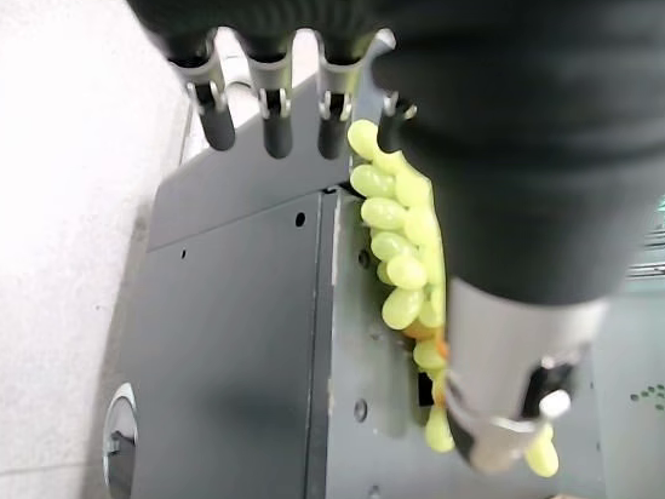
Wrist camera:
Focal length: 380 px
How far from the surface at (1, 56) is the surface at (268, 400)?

Approximately 59.0 cm

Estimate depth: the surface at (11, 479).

Approximately 40.4 cm

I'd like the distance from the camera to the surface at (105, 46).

Approximately 59.3 cm

